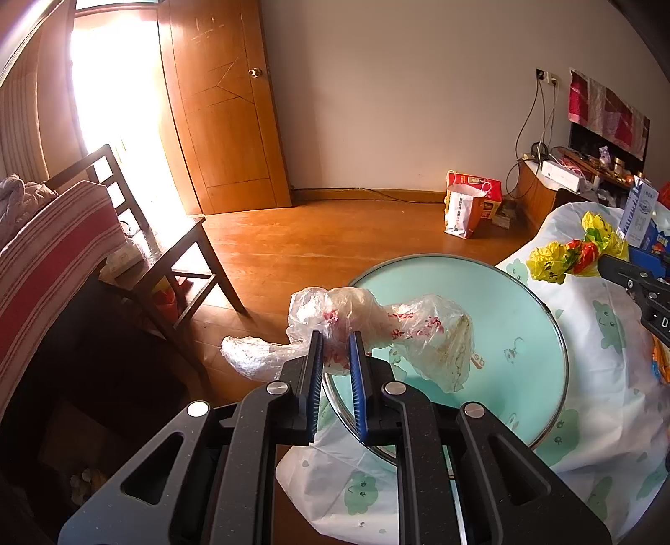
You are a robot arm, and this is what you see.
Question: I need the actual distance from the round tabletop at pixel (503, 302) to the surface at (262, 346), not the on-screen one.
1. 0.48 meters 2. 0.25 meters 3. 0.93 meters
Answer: 2. 0.25 meters

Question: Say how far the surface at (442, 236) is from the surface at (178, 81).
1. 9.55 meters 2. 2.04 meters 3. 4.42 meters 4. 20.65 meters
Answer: 2. 2.04 meters

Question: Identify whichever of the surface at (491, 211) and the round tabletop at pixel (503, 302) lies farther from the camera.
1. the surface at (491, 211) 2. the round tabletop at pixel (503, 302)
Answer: 1. the surface at (491, 211)

